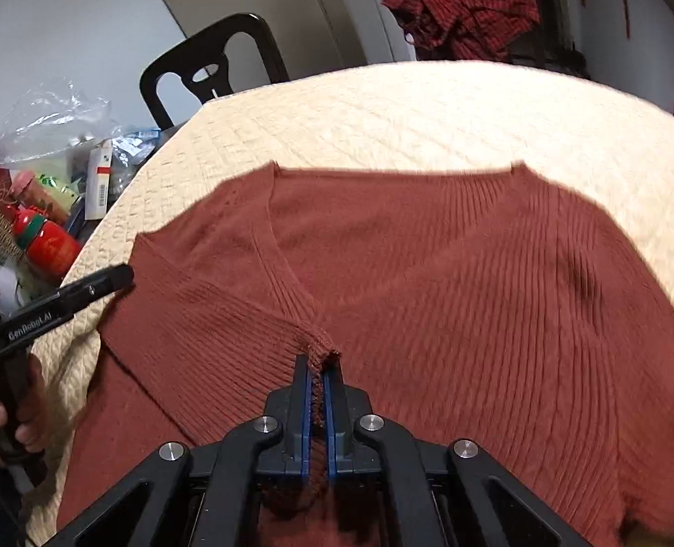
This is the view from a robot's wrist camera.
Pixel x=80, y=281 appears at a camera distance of 15.9 centimetres.
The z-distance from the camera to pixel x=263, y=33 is 50.2 centimetres.
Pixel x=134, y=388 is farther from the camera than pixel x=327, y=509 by 6.3 centimetres.
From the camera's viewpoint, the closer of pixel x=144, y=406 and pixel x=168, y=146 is pixel x=144, y=406.
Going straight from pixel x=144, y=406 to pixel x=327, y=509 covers 12.9 centimetres.
